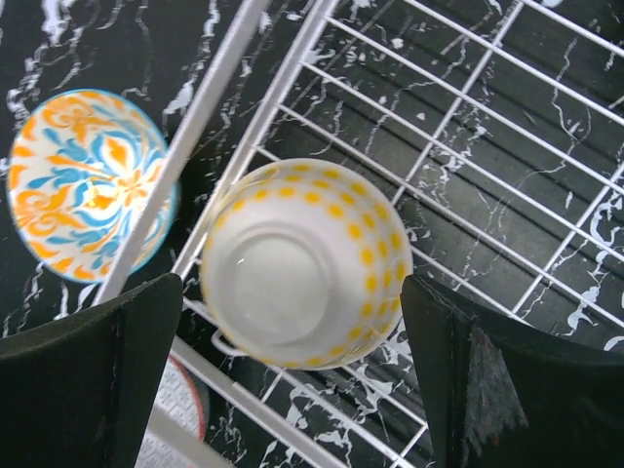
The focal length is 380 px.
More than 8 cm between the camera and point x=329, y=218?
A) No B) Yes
B
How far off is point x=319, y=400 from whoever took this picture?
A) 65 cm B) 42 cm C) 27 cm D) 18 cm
C
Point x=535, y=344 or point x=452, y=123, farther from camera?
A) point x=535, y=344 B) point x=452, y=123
B
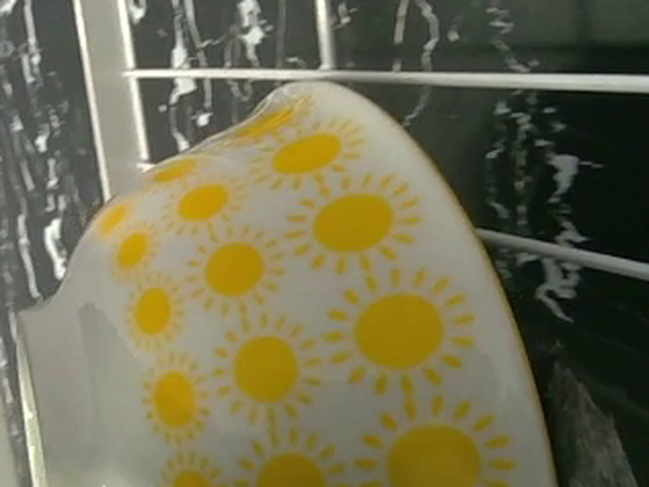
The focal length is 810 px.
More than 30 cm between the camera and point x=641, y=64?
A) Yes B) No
B
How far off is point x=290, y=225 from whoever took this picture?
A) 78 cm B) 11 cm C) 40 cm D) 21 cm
B
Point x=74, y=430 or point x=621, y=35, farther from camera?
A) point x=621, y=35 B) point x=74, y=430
A
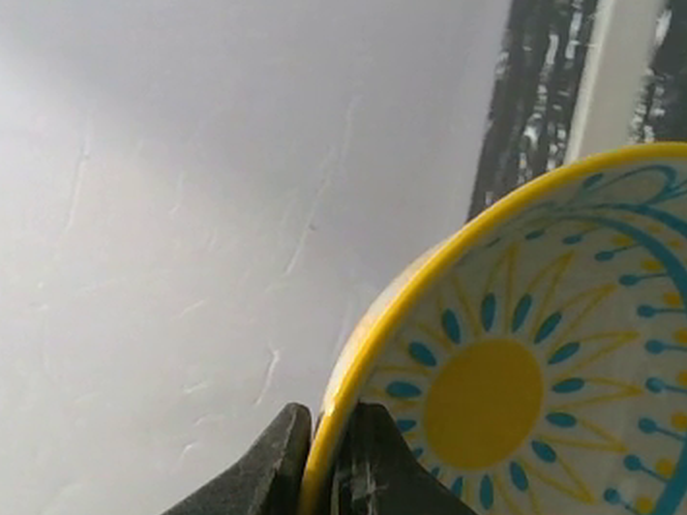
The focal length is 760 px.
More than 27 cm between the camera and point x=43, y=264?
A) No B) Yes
B
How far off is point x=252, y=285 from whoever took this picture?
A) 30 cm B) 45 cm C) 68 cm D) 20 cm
C
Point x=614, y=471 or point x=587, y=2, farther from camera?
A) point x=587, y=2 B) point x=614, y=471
A
